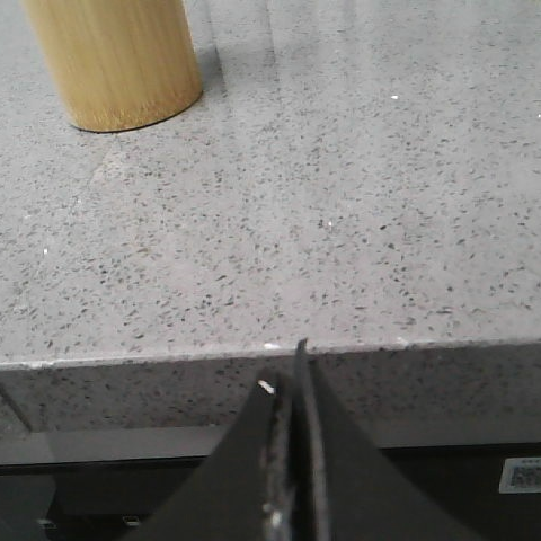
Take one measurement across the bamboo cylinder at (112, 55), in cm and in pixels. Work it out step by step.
Real size ≈ 7.5 cm
Opposite edges: (51, 71), (190, 37)
Size in pixels = sqrt((190 - 51)^2 + (71 - 37)^2) = 143 px
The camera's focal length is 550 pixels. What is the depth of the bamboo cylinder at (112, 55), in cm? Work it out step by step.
Distance from the camera = focal length * real size / size in pixels = 550 * 7.5 / 143 = 28.8 cm
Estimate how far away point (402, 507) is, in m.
0.066
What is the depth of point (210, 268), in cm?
20.3
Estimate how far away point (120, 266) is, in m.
0.212
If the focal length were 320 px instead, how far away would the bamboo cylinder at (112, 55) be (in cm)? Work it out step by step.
Distance from the camera = focal length * real size / size in pixels = 320 * 7.5 / 143 = 16.8 cm
